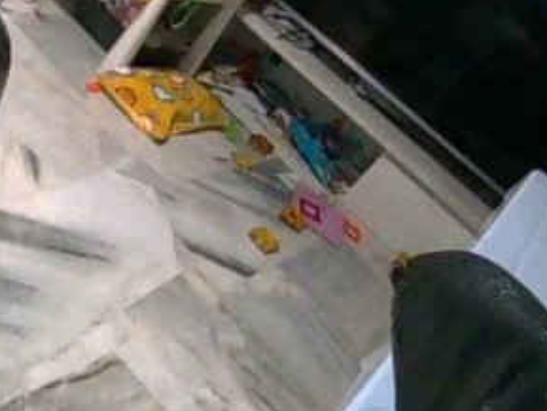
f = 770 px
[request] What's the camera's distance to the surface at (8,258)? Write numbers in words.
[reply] one hundred nineteen centimetres
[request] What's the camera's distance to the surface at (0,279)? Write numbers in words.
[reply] one hundred fifteen centimetres
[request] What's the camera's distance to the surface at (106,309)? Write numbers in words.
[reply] one hundred twenty-six centimetres
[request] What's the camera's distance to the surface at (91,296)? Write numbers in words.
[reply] one hundred twenty-six centimetres
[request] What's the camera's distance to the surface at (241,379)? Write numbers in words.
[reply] one hundred thirty-six centimetres
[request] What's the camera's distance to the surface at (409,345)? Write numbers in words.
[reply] ten centimetres
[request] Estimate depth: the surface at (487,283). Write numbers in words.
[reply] nine centimetres
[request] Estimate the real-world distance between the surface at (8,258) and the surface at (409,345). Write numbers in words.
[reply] one hundred eighteen centimetres
